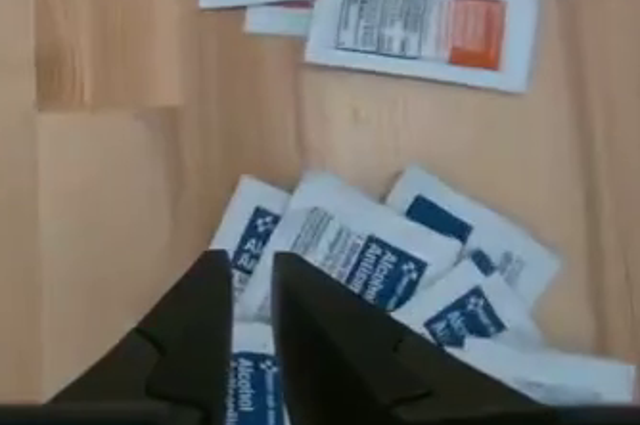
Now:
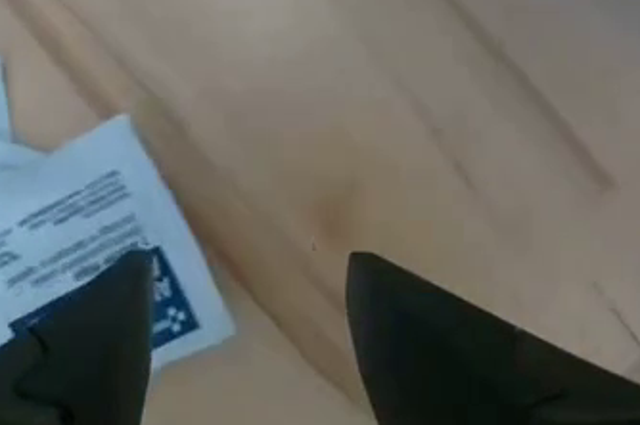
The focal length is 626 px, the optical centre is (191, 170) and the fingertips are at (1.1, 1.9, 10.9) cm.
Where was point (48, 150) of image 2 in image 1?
[548, 341]
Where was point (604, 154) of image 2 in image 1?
out of view
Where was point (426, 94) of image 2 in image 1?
out of view
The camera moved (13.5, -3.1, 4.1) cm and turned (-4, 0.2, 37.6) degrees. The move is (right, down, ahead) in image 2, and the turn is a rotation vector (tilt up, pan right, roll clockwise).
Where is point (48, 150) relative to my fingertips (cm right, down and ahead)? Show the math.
In image 1: (548, 341)
Lens distortion: small
With the camera's turn undone = (548, 341) rotated by (4, -0.2, -37.6) degrees = (560, 48)
Parallax in x = 560 − 48 = 512 px
Pixels from centre = 560 − 191 = 369 px
Depth = (focal length × move right − pixels from centre × move ahead) / parallax = (626 × 13.5 − 369 × 4.1) / 512 = (8451 − 1512.9) / 512 = 6938.1 / 512 = 13.6 cm
Right of the camera = (x − centre x) × depth / focal length = (48 − 191) × 13.6 / 626 = -3.1 cm
Down from the camera = (y − centre y) × depth / focal length = (150 − 170) × 13.6 / 626 = -0.4 cm
From the fingertips = (right, down, depth) − fingertips = (-3.1, -0.4, 13.6) − (1.1, 1.9, 10.9) = (-4.2, -2.3, 2.7) cm
If I closed now, would that point be between the fingertips? no
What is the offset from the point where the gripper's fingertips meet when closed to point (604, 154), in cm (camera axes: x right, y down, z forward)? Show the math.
In image 1: out of view, so can't triangulate
Estimated depth ≈ 12.5 cm
Right of the camera = (x − centre x) × depth / focal length = (604 − 191) × 12.5 / 626 = 8.2 cm
Down from the camera = (y − centre y) × depth / focal length = (154 − 170) × 12.5 / 626 = -0.3 cm
From the fingertips = (right, down, depth) − fingertips = (8.2, -0.3, 12.5) − (1.1, 1.9, 10.9) = (7.1, -2.2, 1.6) cm
If I closed now, would that point be between the fingertips? no
